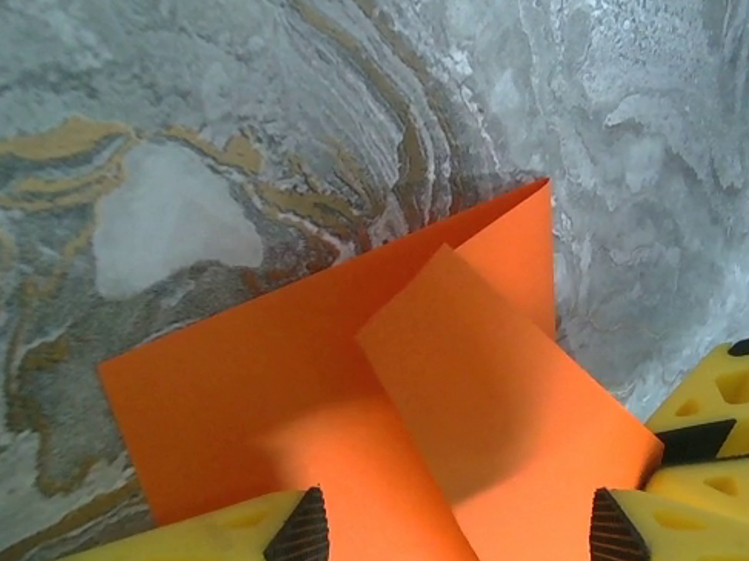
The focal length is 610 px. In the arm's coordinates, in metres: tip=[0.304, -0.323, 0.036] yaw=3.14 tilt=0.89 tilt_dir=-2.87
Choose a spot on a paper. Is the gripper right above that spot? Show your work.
Paper: at (256, 401)
Going straight down, the gripper lands at: (374, 480)
Error right in the image ≈ -0.020 m
Error up in the image ≈ 0.021 m
Image right, in the arm's axes = (cos(yaw), sin(yaw)) = (cos(3.14), sin(3.14)) = (-1.000, 0.002)
Image up, in the arm's axes = (-sin(yaw), cos(yaw)) = (-0.002, -1.000)
Move = error right · image right + error up · image up = -0.020 · (-1.000, 0.002) + 0.021 · (-0.002, -1.000) = (0.020, -0.021) m
New position = tip + move = (0.304, -0.323) + (0.020, -0.021) = (0.324, -0.344) m
Length of the move = √(0.020² + (-0.021)²) = 0.029 m
Lined up (within 0.02 m)? 0.029 ≥ 0.02, so no
